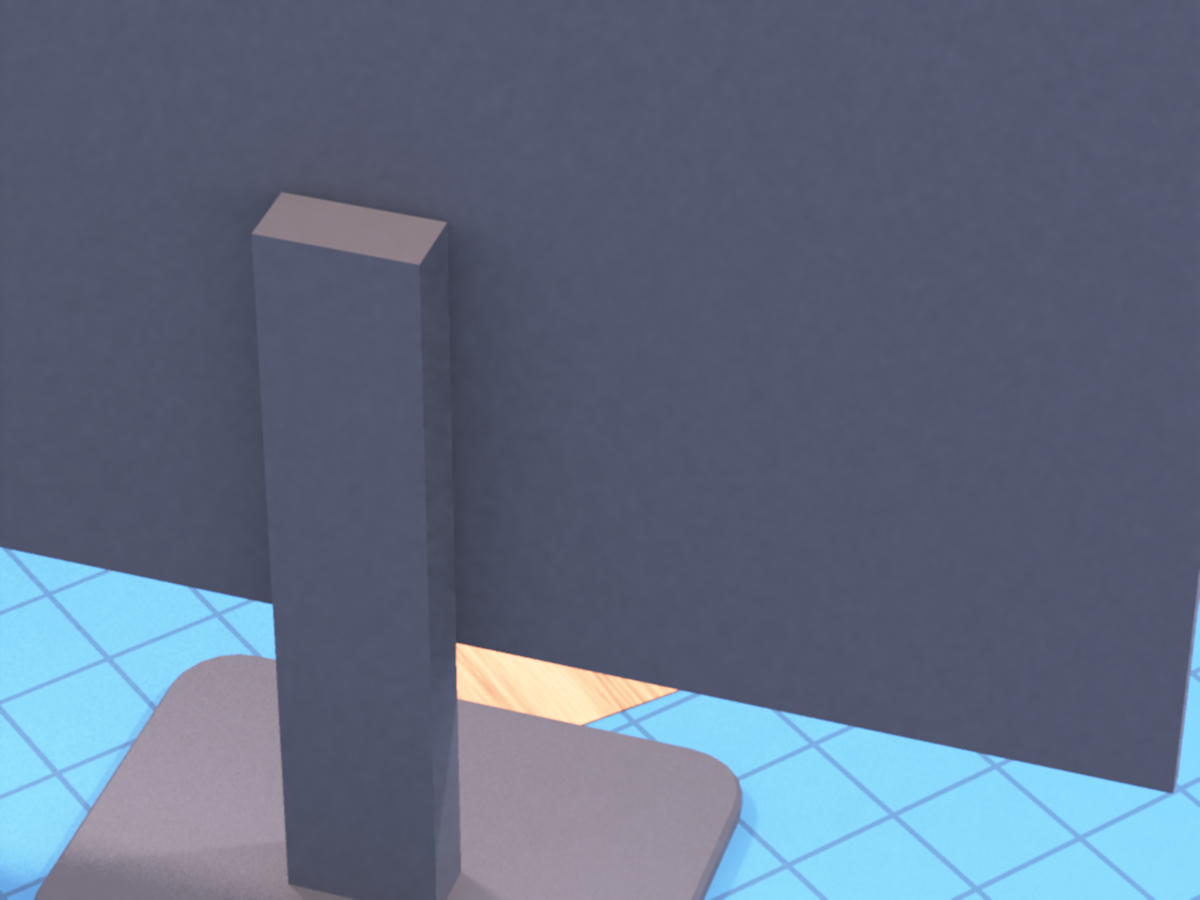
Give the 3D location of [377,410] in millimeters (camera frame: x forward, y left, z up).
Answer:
(1249, 70, 12)

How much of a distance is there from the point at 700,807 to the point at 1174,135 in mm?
380

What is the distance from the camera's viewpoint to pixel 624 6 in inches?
45.93

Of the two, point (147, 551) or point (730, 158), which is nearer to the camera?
point (730, 158)

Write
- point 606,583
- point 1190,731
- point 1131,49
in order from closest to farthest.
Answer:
1. point 1131,49
2. point 606,583
3. point 1190,731

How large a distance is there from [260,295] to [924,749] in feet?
1.158

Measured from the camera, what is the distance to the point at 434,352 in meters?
1.243

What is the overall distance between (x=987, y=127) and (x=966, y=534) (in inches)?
5.82

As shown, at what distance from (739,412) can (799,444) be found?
0.069 ft

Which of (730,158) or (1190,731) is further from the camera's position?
(1190,731)

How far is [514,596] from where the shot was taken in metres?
1.311

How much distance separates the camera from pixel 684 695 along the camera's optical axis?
4.867ft

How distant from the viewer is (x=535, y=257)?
1.229 metres

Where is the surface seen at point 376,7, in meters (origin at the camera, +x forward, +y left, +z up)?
(1.195, 0.067, 0.133)

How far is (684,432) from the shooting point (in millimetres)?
1250

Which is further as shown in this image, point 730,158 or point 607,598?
point 607,598

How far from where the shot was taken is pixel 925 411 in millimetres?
1216

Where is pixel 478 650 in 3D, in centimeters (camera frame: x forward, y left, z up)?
(150.3, 4.6, -7.6)

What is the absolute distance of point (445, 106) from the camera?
47.53 inches

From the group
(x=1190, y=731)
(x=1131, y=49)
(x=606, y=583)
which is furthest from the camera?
(x=1190, y=731)

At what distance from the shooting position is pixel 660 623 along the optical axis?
129.8cm

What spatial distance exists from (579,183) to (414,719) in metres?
0.212

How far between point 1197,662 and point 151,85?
0.490 metres
